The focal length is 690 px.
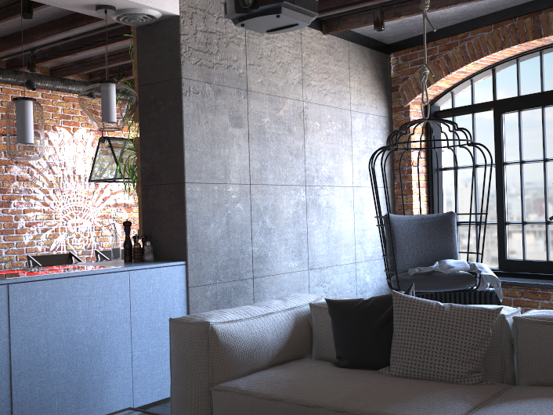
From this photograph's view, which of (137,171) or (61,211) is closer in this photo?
(137,171)

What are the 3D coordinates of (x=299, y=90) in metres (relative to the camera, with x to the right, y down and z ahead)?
(0.18, -0.92, 5.51)

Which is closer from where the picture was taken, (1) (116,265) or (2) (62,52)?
(1) (116,265)

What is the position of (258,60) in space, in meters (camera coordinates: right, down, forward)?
(-0.13, -1.07, 5.09)

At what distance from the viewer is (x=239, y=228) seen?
484 cm

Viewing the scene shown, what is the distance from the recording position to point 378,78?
6603mm

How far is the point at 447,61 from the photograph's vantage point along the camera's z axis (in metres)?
6.20

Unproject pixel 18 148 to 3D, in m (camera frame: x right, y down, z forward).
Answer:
(-1.37, -0.31, 3.62)

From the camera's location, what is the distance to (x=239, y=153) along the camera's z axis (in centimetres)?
487

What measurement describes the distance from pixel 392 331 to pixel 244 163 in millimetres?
2073

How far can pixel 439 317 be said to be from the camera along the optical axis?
120 inches

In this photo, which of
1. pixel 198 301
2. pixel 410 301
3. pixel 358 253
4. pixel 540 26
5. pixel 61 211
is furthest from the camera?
pixel 61 211

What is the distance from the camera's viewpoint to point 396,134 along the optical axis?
4562mm

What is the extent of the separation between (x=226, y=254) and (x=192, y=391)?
1650 millimetres

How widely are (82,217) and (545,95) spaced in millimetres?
4717

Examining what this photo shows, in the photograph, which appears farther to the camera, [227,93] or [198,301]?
[227,93]

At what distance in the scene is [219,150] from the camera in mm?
4696

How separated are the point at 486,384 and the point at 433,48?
4.09m

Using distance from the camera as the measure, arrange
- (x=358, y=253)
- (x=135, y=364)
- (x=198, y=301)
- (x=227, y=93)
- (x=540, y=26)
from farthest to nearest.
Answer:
1. (x=358, y=253)
2. (x=540, y=26)
3. (x=227, y=93)
4. (x=198, y=301)
5. (x=135, y=364)

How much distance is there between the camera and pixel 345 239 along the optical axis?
237 inches

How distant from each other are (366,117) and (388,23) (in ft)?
2.78

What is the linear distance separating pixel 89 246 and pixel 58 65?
6.41ft

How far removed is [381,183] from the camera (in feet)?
21.6
